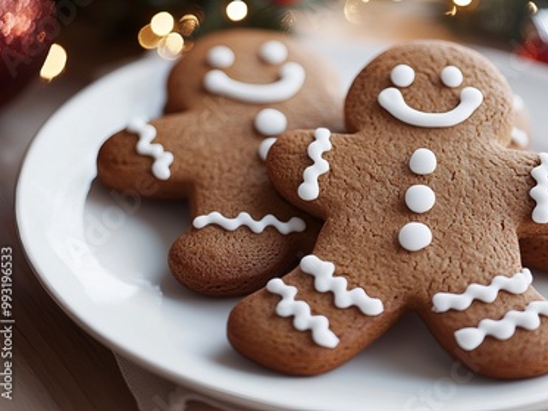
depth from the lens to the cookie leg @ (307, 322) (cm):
39.8
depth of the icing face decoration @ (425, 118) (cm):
43.6
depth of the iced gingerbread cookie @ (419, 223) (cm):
41.7
